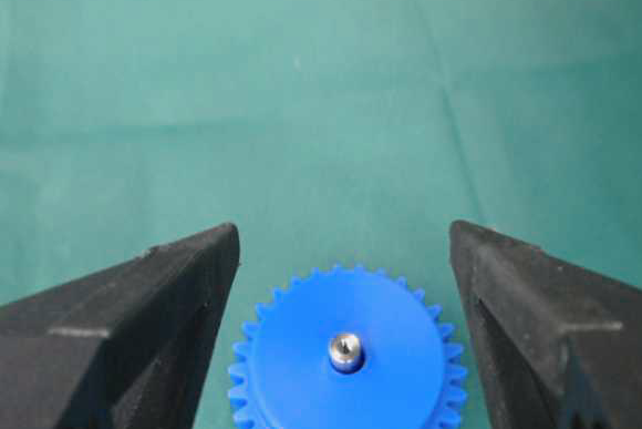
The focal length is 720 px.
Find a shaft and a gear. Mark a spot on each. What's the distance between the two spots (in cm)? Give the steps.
Shaft: at (345, 349), depth ≈ 24.5 cm
Gear: at (443, 397), depth ≈ 24.6 cm
Difference in the image plane ≈ 3.7 cm
Depth difference = 24.6 - 24.5 = 0.1 cm
Distance = √(difference in the image plane² + depth difference²) = √(3.7² + 0.1²) = 3.7 cm
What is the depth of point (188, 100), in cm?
37.0
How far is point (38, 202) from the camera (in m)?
0.344
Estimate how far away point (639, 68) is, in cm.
37.8
